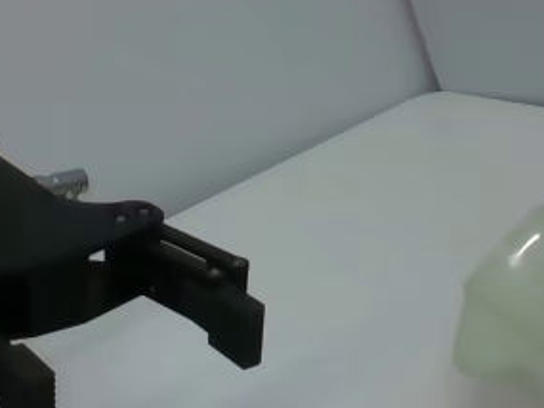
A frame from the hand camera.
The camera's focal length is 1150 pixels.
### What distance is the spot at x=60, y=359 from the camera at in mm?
approx. 679 millimetres

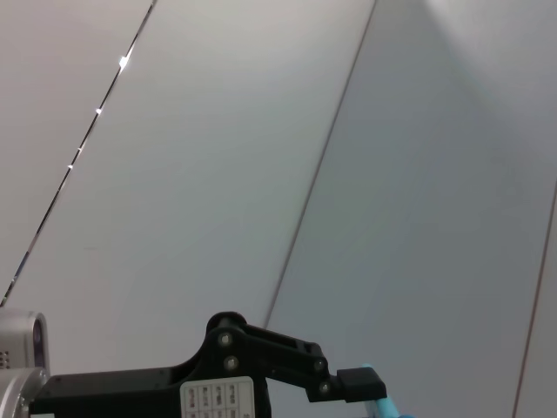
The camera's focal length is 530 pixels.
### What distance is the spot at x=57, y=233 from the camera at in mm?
approx. 676 millimetres

